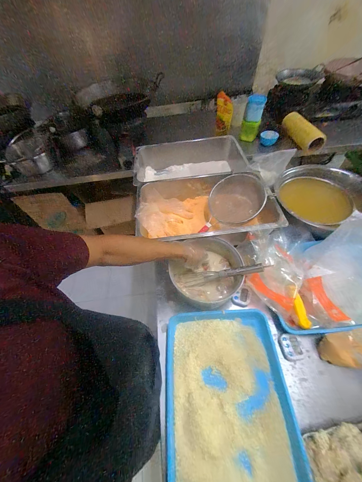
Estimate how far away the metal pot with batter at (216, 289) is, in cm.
64.2
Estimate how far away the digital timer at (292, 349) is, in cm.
55.7
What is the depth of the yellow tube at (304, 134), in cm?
105.2
